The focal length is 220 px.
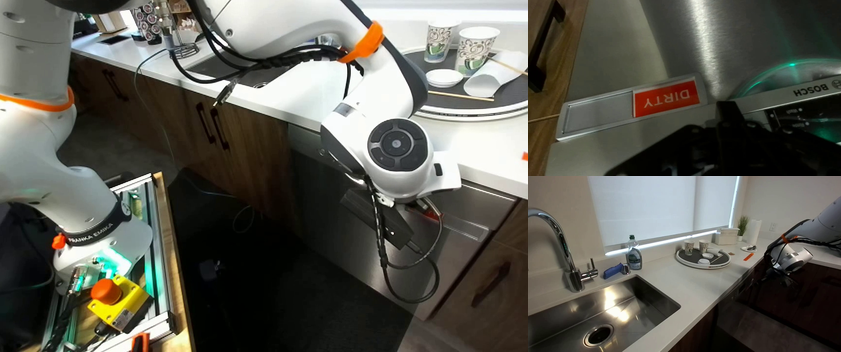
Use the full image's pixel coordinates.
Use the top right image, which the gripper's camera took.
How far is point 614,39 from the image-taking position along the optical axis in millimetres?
351

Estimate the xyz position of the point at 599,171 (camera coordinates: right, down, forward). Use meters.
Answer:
(-0.083, 0.082, 0.213)

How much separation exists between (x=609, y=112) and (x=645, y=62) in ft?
0.296

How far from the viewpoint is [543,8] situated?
50.6 cm

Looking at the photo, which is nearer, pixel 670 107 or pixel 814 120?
pixel 814 120

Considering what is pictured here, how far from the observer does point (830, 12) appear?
0.317 metres

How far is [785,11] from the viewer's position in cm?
33.4

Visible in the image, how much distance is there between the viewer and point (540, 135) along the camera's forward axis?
0.931 feet

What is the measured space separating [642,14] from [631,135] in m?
0.239

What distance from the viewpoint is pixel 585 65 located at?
0.322m

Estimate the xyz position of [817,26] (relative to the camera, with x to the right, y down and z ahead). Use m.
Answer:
(0.184, -0.084, 0.303)

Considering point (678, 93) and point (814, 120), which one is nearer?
point (814, 120)

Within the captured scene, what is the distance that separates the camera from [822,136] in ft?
0.656

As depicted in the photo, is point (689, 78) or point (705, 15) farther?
point (705, 15)

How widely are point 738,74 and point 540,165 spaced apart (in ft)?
0.851

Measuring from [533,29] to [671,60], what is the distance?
339mm

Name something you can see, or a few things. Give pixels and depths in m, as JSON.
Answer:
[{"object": "red DIRTY label", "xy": [666, 100], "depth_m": 0.255}, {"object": "BOSCH strip", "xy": [791, 93], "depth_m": 0.224}, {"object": "black control panel", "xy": [827, 121], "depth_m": 0.206}, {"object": "black handle", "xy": [537, 50], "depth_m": 0.352}]

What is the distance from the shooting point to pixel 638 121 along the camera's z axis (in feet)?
0.776
